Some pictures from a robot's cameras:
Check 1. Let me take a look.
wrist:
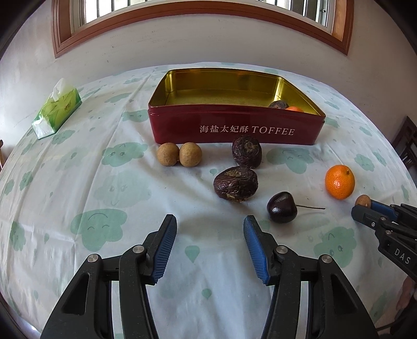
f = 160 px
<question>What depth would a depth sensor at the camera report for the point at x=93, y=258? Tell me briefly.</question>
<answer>Around 6.1 cm.</answer>
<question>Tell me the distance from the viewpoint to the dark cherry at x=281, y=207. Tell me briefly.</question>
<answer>Roughly 12.1 cm.</answer>
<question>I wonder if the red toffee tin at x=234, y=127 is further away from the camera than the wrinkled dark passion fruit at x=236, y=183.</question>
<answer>yes</answer>
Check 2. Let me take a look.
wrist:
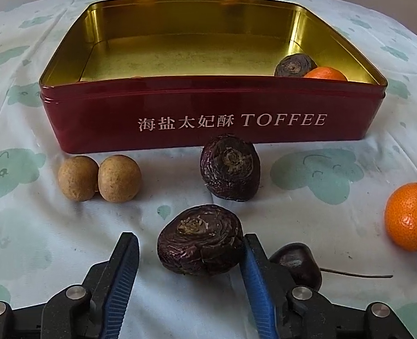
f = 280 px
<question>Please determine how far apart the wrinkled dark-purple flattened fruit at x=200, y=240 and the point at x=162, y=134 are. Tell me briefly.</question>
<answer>~7.8 cm</answer>
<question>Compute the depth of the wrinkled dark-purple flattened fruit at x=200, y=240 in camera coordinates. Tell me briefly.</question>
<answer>I'd estimate 10.7 cm.</answer>
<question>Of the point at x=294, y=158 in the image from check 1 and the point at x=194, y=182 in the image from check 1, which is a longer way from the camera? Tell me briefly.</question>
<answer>Probably the point at x=294, y=158 in the image from check 1.</answer>
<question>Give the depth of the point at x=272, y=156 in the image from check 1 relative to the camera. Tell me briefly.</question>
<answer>Its depth is about 18.2 cm.</answer>
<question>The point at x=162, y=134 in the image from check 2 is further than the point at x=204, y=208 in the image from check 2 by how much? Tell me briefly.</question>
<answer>Around 4.1 cm, I think.</answer>
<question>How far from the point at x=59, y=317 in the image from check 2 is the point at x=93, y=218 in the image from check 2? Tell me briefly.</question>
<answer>Approximately 8.0 cm.</answer>
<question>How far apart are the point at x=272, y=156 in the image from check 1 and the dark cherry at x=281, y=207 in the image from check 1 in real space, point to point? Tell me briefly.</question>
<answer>8.1 cm</answer>
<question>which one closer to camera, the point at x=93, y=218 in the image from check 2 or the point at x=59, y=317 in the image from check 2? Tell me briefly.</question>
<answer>The point at x=59, y=317 in the image from check 2 is in front.</answer>
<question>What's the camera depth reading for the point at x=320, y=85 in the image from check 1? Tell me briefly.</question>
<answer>The depth is 47.5 cm.</answer>
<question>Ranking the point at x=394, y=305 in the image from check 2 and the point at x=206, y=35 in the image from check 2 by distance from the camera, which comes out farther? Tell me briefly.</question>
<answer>The farther one is the point at x=206, y=35 in the image from check 2.</answer>
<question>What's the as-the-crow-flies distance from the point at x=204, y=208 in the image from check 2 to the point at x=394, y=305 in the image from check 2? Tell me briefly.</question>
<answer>About 12.1 cm, straight-line.</answer>
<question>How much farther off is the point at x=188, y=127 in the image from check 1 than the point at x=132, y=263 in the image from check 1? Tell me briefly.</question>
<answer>by 10.9 cm</answer>
